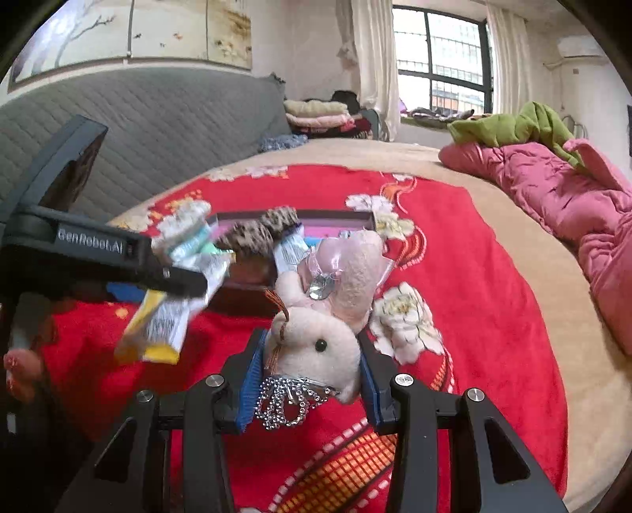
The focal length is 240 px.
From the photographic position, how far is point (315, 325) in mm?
96

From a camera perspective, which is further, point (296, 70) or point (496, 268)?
point (296, 70)

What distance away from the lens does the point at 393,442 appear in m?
0.130

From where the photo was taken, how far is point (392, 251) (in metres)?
0.331

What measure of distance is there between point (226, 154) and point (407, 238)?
1.063 meters

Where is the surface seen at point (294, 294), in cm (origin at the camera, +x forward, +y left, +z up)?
(11.8, 0.9, -1.1)

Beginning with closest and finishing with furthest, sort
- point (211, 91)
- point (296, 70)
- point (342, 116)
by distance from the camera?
1. point (211, 91)
2. point (342, 116)
3. point (296, 70)

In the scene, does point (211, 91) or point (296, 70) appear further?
point (296, 70)

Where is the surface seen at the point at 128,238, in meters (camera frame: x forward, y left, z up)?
(0.090, 0.086, 0.015)

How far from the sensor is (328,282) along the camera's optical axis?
119 mm

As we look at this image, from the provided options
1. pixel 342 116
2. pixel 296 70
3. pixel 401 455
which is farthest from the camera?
pixel 296 70

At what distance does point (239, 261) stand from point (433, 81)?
12.387 feet

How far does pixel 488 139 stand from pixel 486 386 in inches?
39.21

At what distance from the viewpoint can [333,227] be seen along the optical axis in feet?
1.341

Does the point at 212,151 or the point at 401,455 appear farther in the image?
the point at 212,151

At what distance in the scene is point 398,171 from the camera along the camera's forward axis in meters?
0.767

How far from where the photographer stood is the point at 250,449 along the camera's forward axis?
0.434 feet

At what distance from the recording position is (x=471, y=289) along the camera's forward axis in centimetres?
25.4

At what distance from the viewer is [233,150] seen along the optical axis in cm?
111.5

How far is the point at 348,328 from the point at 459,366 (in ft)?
0.483

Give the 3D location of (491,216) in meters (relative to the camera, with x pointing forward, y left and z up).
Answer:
(0.460, -0.431, 0.130)

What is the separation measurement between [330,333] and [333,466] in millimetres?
103

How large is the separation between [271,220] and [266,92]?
1671 millimetres
